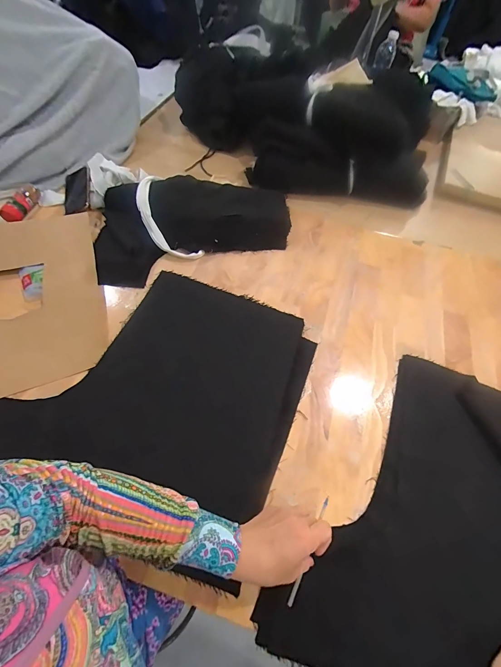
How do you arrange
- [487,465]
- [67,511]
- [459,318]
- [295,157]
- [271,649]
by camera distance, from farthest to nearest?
[295,157]
[459,318]
[487,465]
[271,649]
[67,511]

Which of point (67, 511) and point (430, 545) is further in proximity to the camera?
point (430, 545)

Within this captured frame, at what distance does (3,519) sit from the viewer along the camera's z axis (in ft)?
0.731

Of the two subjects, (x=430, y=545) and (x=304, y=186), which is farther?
(x=304, y=186)

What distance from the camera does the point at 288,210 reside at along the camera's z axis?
0.699 metres

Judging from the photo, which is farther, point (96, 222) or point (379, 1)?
point (379, 1)

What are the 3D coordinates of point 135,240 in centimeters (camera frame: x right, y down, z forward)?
(-25.1, -20.3, 63.0)

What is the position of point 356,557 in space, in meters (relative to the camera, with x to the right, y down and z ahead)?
(0.142, 0.299, 0.383)

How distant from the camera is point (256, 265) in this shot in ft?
2.128

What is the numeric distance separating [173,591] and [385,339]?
1.718ft

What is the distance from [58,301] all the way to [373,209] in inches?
31.12

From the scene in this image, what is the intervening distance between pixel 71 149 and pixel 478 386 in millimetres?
1107

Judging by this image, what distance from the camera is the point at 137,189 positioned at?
64.9 centimetres

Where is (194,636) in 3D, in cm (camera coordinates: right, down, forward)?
(-17.3, 92.8, 88.1)

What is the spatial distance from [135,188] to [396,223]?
0.663m

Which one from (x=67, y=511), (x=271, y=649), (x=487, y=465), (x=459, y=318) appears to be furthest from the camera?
(x=459, y=318)

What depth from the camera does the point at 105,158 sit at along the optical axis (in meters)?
0.745

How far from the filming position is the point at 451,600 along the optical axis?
349 mm

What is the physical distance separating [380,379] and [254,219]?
1.467ft

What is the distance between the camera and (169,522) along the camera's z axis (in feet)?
1.011

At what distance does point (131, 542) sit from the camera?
0.296 meters

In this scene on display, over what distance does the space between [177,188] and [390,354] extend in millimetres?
587

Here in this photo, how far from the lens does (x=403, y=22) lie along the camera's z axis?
1209 millimetres
